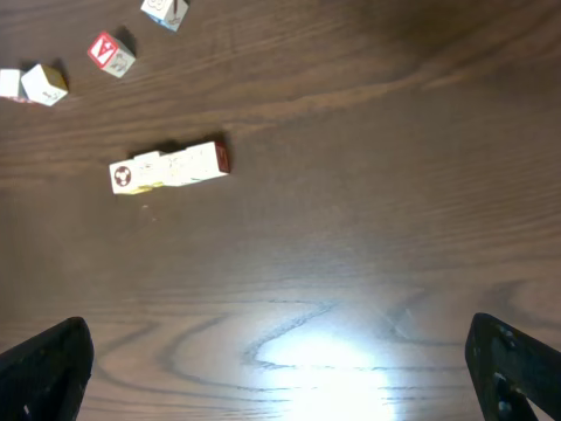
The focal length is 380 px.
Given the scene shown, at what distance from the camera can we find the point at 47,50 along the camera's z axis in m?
0.443

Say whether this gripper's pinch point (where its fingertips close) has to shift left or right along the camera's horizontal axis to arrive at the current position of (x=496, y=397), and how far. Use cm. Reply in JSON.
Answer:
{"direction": "right", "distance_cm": 5.1}

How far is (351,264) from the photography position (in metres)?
0.359

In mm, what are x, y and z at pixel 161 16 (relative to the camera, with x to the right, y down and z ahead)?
(-119, -194, 374)

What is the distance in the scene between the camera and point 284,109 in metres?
0.374

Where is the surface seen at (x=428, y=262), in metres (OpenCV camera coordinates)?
(0.133, 0.047, 0.343)

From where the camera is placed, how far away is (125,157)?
41.8cm

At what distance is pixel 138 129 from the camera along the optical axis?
16.28 inches

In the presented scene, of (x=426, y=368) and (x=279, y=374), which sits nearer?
(x=426, y=368)

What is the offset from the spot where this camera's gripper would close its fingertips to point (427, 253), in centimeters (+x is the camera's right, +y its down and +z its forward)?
(13.4, 0.4, 24.9)

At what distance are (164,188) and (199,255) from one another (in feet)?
0.267

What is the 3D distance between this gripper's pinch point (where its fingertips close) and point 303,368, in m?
0.302

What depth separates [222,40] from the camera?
1.279ft

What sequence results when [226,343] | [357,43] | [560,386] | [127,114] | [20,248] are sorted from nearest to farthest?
[560,386] < [357,43] < [226,343] < [127,114] < [20,248]

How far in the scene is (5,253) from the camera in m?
0.459

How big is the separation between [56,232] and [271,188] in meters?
0.267

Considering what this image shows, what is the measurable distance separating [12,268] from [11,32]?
292 mm

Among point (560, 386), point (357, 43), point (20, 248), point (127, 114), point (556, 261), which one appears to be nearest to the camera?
point (560, 386)

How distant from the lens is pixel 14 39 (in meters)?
0.455

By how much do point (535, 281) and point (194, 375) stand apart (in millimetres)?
336

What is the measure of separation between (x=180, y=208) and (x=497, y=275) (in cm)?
30.7

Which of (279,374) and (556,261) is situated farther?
(279,374)

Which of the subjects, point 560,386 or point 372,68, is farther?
point 372,68

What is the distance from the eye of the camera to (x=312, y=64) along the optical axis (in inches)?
14.48

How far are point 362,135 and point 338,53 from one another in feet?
0.271

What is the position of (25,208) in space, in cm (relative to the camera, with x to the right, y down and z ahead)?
(-31.1, -0.2, 45.1)

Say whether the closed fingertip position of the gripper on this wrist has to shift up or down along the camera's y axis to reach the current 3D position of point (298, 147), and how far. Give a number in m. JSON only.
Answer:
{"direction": "up", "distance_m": 0.095}
